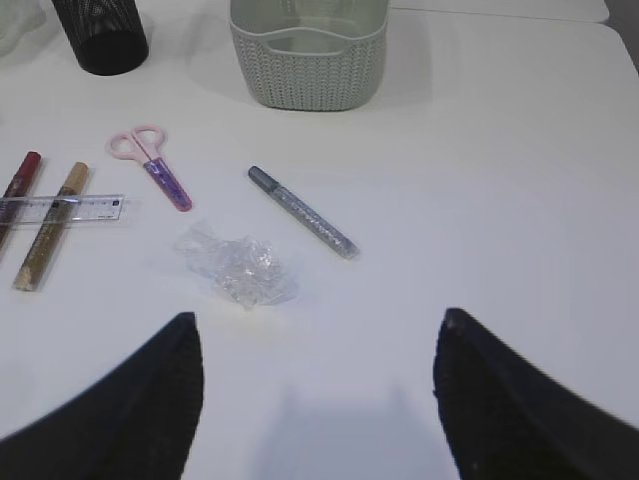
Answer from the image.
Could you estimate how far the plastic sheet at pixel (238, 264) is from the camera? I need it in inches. The z-distance from the camera to the plastic sheet at pixel (238, 264) is 15.7 in.
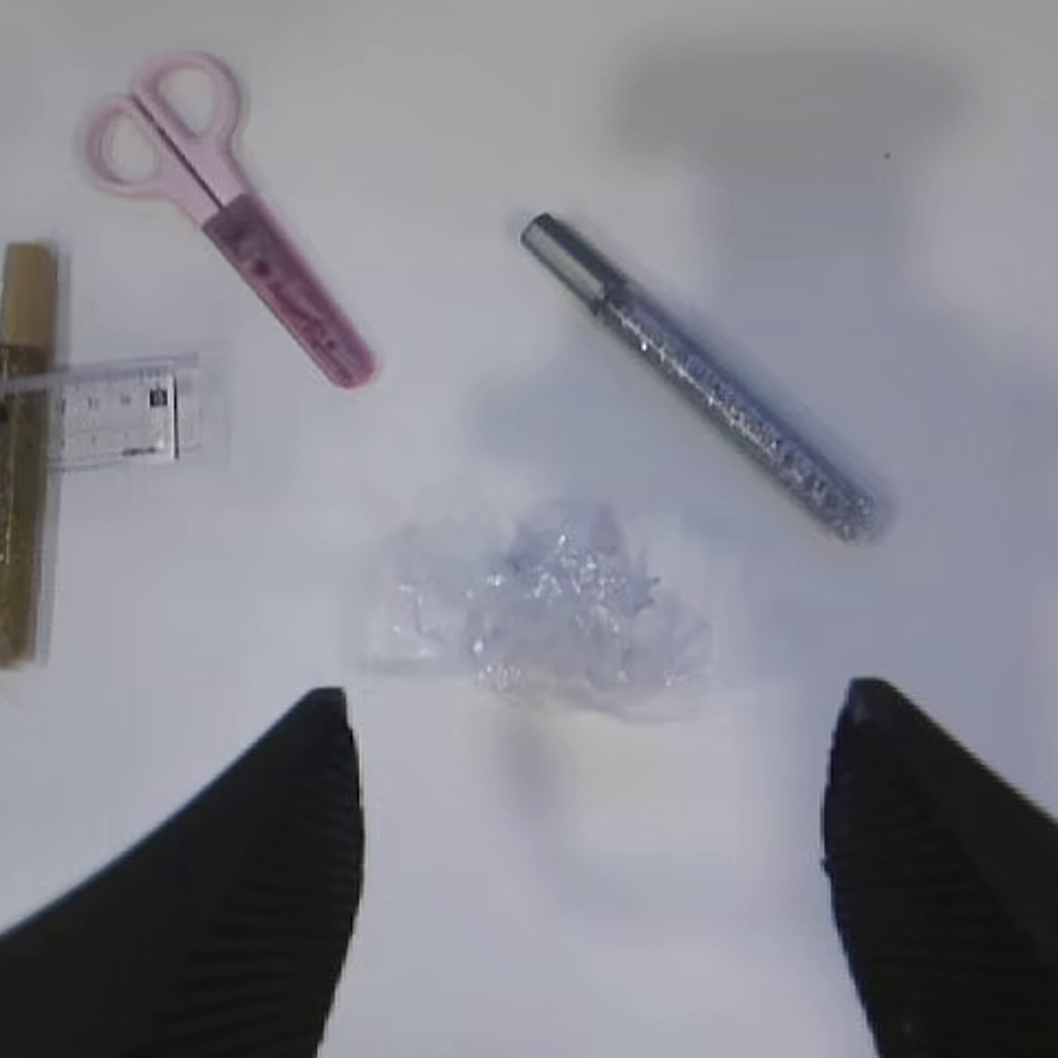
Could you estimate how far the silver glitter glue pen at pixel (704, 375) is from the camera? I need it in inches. The z-distance from the camera to the silver glitter glue pen at pixel (704, 375) is 11.7 in.
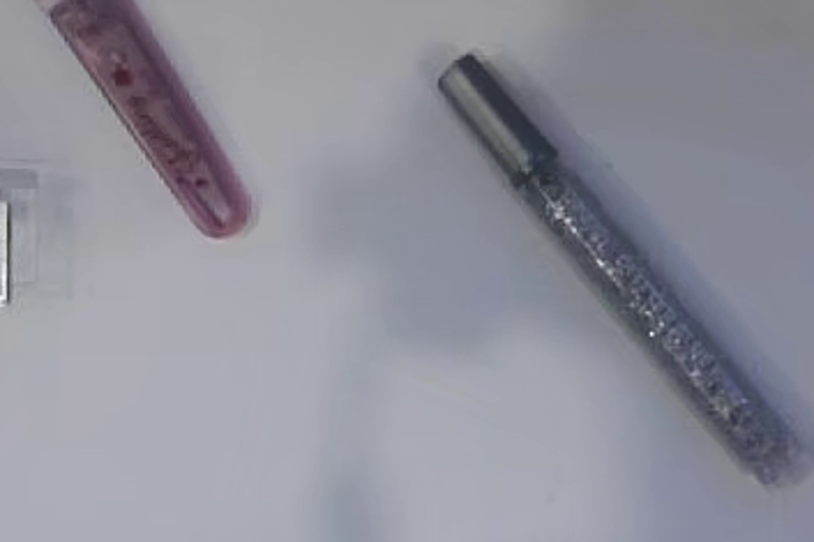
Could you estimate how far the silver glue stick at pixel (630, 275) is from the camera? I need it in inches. The z-distance from the camera to the silver glue stick at pixel (630, 275) is 10.7 in.
